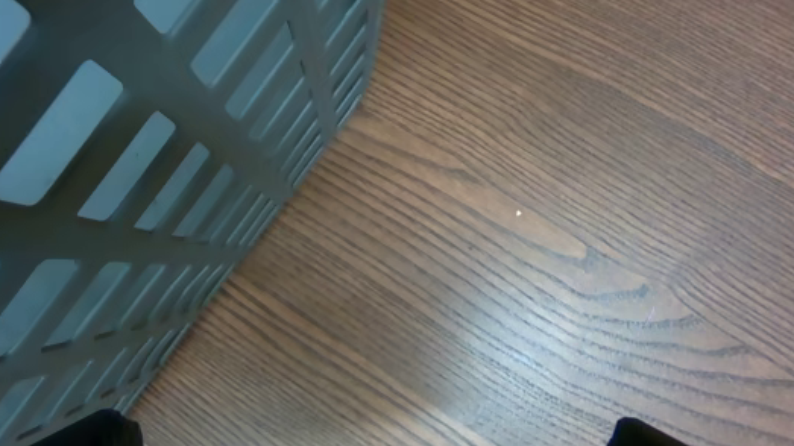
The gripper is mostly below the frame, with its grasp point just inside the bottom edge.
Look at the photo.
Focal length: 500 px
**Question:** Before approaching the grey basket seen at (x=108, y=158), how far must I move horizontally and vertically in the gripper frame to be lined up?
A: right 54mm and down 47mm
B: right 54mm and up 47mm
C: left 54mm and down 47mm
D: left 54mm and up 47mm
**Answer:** D

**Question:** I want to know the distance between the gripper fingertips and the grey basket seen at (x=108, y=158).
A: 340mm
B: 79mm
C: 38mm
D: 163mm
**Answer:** B

